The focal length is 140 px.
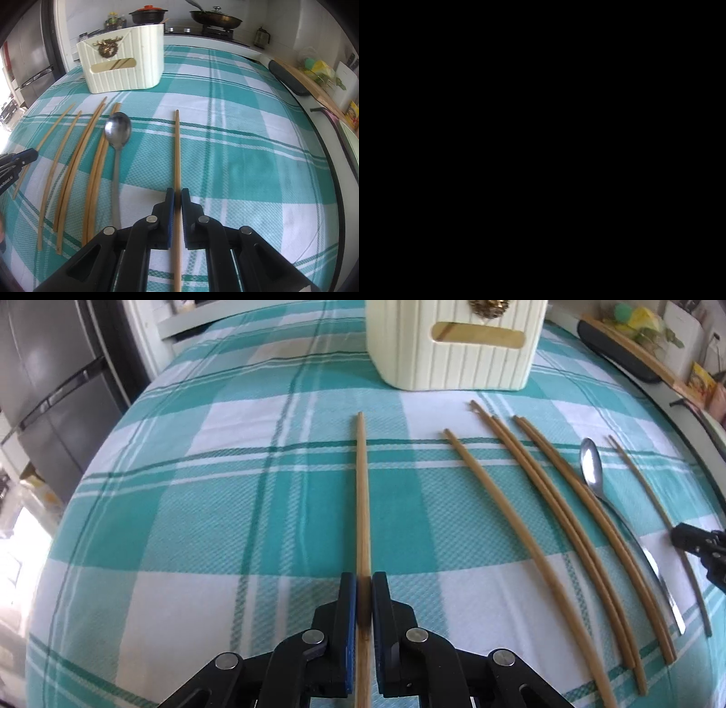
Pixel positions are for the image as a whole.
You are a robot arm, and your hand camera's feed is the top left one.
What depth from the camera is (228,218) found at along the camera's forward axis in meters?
0.11

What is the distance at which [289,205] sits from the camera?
11.5 cm

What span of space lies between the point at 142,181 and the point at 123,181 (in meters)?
0.02

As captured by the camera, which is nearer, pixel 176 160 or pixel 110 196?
pixel 110 196

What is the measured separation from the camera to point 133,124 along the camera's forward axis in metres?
0.18

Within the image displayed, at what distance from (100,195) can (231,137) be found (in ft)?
0.56

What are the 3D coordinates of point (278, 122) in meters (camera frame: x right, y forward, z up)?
(0.189, 0.199, 0.061)

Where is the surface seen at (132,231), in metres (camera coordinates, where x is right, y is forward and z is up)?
(-0.023, 0.061, -0.039)

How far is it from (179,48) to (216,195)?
582 millimetres

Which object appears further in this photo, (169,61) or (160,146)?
(169,61)

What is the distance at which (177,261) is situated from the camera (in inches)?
3.60

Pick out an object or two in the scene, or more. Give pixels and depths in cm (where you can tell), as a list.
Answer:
- spoon [118,132]: 15.3 cm
- cutting board [301,76]

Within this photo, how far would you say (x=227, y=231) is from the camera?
66mm

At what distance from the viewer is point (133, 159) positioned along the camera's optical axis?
5.85 inches

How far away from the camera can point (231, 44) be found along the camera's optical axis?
42.8cm

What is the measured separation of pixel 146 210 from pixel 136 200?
0.53 inches

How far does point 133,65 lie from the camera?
0.635 ft
